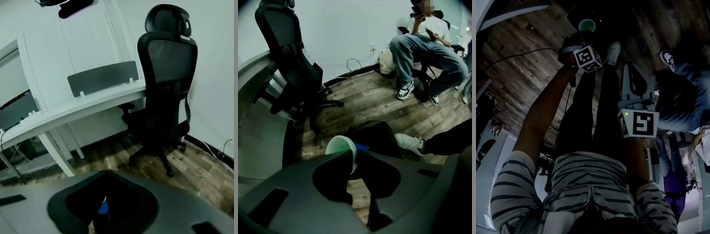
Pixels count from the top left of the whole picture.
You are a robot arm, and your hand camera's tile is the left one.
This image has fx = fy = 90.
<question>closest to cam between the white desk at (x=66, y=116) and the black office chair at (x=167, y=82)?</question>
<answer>The nearer one is the white desk.</answer>
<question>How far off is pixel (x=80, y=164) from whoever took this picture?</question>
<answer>Roughly 105.1 centimeters from the viewpoint.</answer>
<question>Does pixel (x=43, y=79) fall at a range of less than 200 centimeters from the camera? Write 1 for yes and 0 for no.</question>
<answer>1</answer>
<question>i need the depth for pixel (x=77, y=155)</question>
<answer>Around 122.1 centimeters.</answer>
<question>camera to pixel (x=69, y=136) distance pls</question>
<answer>I'd say 112.1 centimeters.</answer>
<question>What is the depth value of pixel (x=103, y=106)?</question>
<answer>Depth: 49.9 centimeters.</answer>
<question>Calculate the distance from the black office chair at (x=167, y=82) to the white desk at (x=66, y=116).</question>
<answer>Roughly 61.3 centimeters.</answer>
